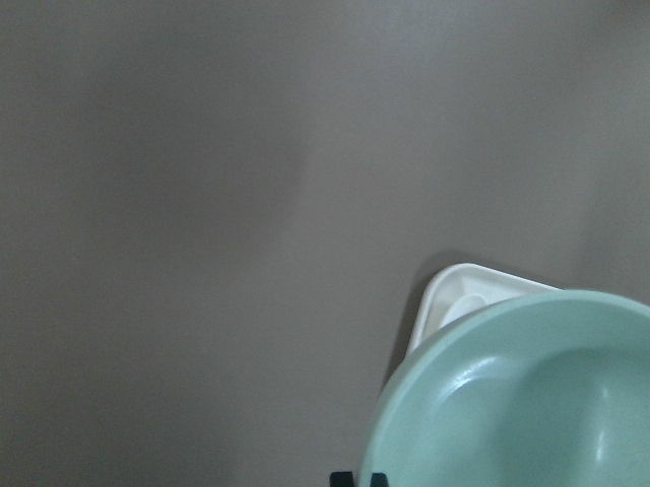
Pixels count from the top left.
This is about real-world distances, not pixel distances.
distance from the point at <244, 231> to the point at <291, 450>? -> About 156 millimetres
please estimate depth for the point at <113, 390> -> About 280 millimetres
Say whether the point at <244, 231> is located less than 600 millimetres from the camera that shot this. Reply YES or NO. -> YES
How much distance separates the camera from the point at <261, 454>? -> About 319 millimetres
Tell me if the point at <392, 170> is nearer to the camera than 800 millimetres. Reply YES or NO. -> YES
